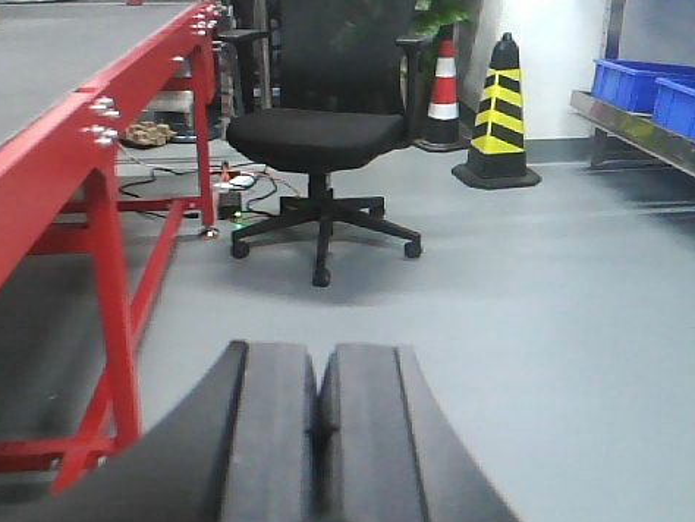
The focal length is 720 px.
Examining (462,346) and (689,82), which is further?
(689,82)

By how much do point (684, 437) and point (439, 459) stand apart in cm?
164.3

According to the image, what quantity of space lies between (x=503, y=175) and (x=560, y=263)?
796mm

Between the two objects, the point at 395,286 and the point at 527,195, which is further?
the point at 527,195

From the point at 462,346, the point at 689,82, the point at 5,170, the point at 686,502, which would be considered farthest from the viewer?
the point at 689,82

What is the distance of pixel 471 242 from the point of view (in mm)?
2476

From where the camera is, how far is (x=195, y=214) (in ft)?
8.730

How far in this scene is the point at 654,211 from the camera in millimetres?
2764

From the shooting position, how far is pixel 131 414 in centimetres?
122.4

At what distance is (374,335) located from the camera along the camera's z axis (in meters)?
1.904

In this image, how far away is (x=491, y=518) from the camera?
82 mm

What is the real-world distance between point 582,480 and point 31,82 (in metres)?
1.211

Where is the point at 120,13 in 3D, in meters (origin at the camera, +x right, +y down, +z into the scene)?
(-0.684, -0.749, 2.137)

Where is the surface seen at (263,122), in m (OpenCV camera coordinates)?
(-0.253, -0.419, 2.153)

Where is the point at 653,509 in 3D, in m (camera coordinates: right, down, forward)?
(0.547, 0.446, 1.360)

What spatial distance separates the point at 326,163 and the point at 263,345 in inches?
74.72

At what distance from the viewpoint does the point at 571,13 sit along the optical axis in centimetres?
303.7

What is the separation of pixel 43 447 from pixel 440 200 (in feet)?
6.348

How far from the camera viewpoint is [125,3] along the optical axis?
246.0cm

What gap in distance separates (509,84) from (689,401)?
1.624m

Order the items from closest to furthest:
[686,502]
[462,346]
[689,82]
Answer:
[686,502]
[462,346]
[689,82]

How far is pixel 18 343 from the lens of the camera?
5.972 ft
